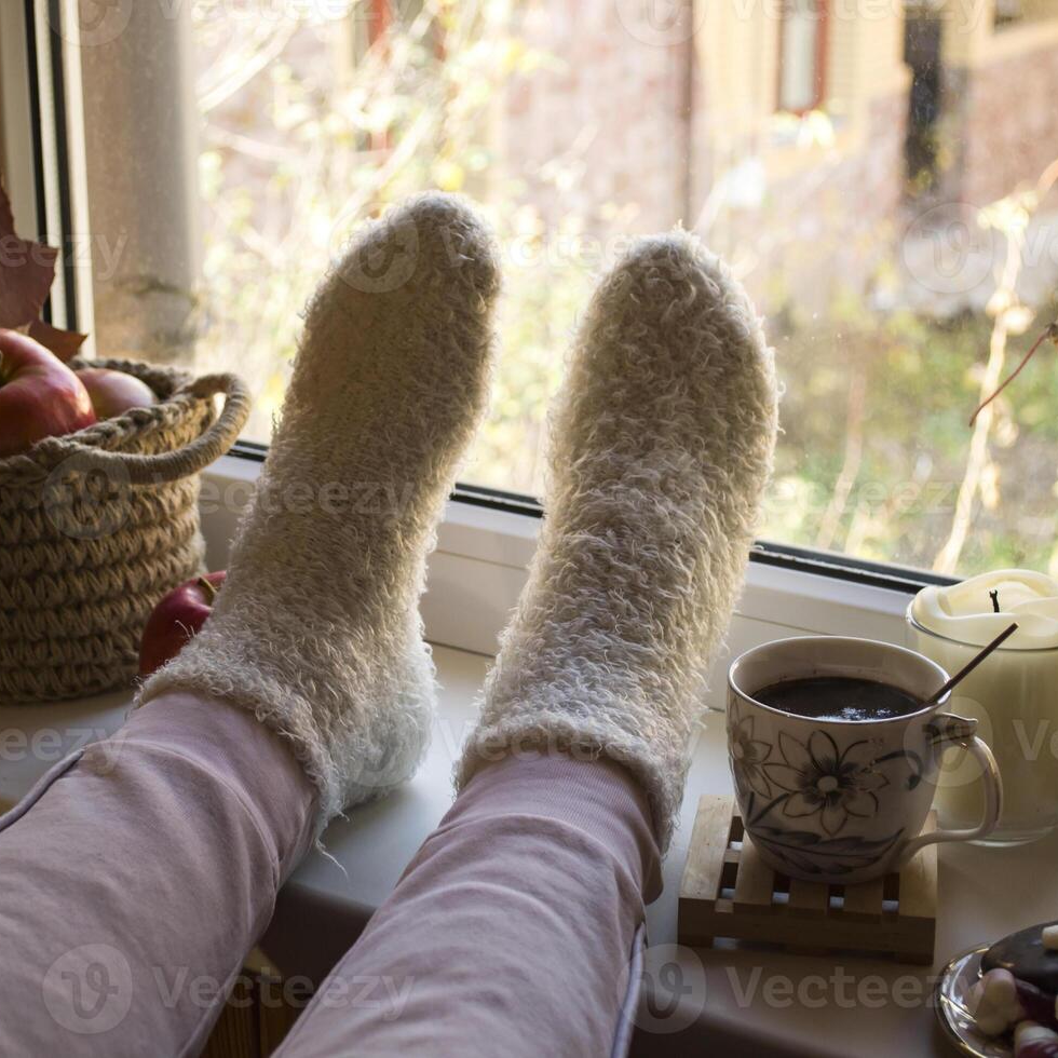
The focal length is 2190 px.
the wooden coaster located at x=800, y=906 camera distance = 86.0 centimeters
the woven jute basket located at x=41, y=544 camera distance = 99.4 centimeters
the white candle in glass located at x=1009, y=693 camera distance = 89.8 centimeters
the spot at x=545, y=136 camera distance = 119.2 centimeters
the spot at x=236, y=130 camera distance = 126.2 centimeters
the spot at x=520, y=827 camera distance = 81.7 centimeters
